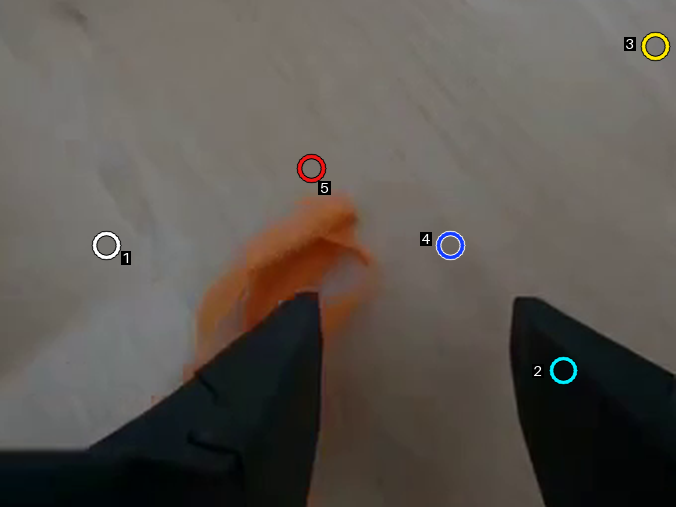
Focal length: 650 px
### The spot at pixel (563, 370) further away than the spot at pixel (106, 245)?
No

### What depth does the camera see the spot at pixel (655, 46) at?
Roughly 13.9 centimetres

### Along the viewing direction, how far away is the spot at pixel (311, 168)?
Roughly 13.4 centimetres

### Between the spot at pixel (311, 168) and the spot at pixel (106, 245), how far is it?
Roughly 4.4 centimetres

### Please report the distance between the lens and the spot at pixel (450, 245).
Roughly 13.0 centimetres

